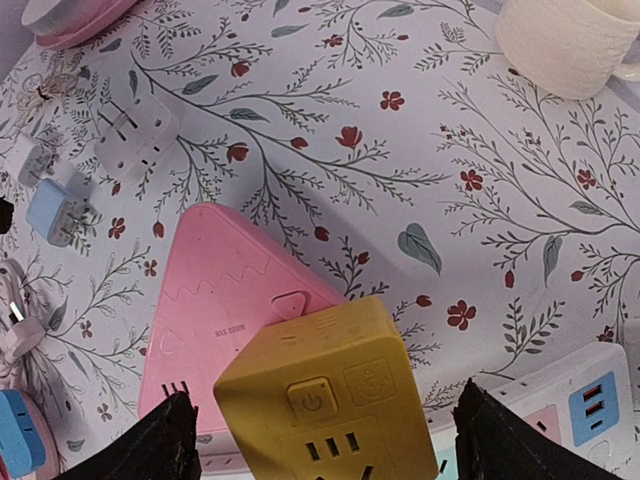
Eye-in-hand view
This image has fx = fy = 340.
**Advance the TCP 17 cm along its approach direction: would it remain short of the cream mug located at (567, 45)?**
No

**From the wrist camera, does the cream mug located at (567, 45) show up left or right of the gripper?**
Right

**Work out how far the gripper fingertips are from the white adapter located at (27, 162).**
About 31.7 cm

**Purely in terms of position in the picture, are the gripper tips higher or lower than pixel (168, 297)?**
Lower

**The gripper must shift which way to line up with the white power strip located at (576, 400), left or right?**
Right

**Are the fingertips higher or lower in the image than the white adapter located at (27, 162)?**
Lower

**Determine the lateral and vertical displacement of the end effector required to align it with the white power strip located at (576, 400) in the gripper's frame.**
Right: 13.2 cm / down: 4.5 cm

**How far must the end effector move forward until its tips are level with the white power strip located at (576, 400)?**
About 1.9 cm

